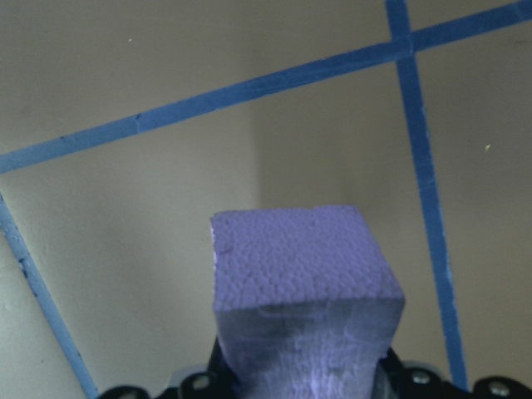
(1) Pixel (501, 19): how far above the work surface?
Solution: Relative to the work surface, the height of pixel (501, 19) is 0 millimeters.
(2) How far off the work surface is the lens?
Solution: The lens's height over the work surface is 204 millimeters.
